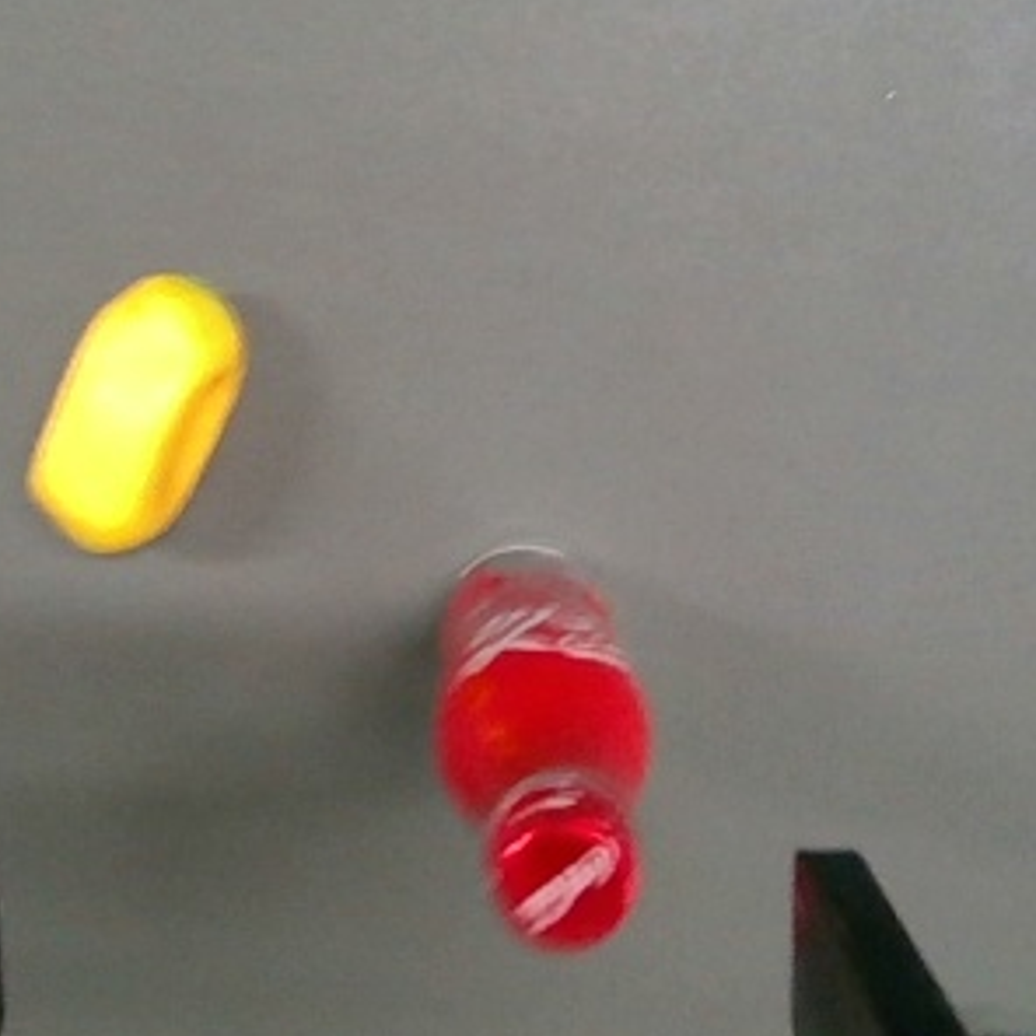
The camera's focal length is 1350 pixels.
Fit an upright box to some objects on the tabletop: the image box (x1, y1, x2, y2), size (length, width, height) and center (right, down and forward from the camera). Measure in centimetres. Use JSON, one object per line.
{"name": "red bottle", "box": [438, 550, 651, 952], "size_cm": [4.3, 3.4, 19.1], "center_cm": [0.3, 4.0, 32.9]}
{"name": "yellow soap bar", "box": [28, 273, 245, 553], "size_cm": [7.7, 4.3, 4.6], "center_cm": [-10.6, -3.1, 38.3]}

